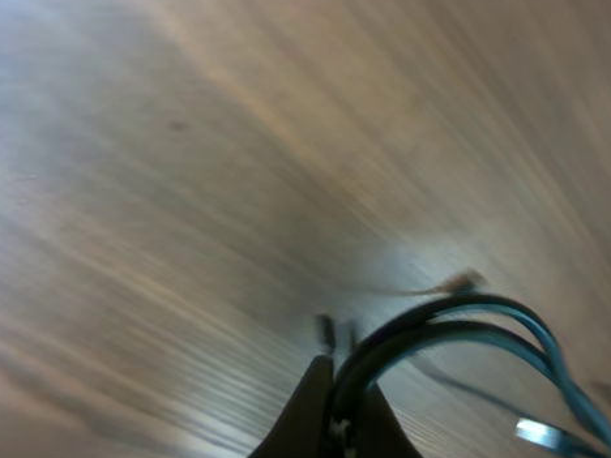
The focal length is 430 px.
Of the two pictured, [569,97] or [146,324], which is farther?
[569,97]

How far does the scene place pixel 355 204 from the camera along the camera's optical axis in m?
0.34

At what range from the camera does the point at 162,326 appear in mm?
332

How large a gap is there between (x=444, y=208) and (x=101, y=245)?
0.886ft

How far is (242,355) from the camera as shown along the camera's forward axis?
0.36 metres

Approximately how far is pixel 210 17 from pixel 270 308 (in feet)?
0.71

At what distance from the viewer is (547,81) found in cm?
34.7

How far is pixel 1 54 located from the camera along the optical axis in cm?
24.6

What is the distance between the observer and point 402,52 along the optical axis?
0.30 metres

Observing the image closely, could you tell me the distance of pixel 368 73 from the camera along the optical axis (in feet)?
1.00

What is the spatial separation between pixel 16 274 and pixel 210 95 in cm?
17.1

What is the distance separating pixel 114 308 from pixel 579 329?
1.645 feet

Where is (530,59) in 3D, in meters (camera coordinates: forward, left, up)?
(0.336, -0.188, 0.142)

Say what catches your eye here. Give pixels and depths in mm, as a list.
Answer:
- silvery plug [535,433]: 525 mm

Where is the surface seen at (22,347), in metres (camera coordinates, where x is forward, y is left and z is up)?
(0.308, 0.194, -0.082)

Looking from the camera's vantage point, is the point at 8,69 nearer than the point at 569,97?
Yes

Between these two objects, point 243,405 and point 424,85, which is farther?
point 243,405

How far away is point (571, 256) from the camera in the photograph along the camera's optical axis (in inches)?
17.06
